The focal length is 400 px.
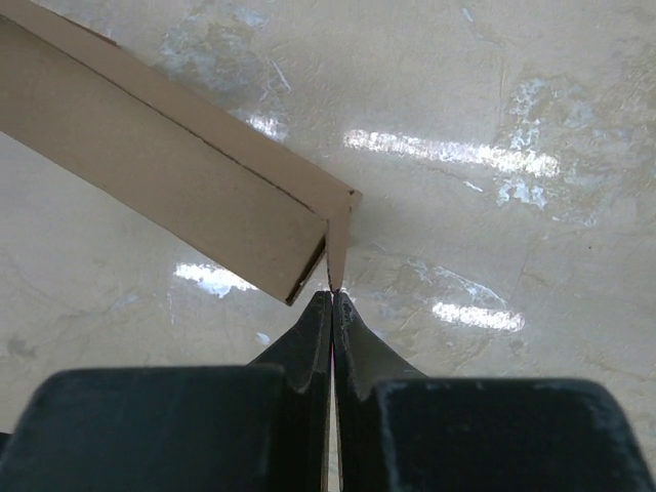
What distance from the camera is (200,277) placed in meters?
0.271

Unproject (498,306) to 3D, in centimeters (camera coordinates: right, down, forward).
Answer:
(10.4, 3.5, 25.6)

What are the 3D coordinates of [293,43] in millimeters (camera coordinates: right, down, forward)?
(-26, -127, 243)

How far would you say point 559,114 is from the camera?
0.236m

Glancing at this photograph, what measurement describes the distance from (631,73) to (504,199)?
9.8 cm

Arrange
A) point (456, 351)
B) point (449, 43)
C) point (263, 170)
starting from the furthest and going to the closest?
point (456, 351) > point (449, 43) > point (263, 170)

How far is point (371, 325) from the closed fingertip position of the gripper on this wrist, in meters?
0.123

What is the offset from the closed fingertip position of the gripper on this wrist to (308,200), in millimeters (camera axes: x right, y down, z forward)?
(-10, -39, 17)

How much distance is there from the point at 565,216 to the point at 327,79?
0.167 meters

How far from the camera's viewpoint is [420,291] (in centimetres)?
25.9

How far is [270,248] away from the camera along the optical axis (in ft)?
0.560

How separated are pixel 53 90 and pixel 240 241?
0.100 meters

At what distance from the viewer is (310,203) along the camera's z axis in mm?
166

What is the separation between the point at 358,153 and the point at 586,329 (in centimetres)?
18.3

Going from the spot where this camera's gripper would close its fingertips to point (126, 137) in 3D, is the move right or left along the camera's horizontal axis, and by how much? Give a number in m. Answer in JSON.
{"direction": "left", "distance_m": 0.087}

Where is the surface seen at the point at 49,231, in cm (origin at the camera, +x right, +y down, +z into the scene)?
(-19.8, -1.5, 27.6)

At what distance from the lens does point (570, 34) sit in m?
0.229

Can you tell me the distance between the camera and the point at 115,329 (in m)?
0.283

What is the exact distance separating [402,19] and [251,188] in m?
0.149

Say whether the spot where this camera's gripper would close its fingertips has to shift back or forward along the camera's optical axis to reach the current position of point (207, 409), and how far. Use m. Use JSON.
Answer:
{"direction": "back", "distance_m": 0.118}

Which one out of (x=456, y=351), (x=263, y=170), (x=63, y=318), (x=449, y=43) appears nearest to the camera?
(x=263, y=170)

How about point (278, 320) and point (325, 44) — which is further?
point (278, 320)

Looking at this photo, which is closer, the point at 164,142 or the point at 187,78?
the point at 164,142

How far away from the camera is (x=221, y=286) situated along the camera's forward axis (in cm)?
27.1

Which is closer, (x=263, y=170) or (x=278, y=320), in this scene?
(x=263, y=170)

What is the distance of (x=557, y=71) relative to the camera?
0.762ft

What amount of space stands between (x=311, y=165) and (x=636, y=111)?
0.200 meters
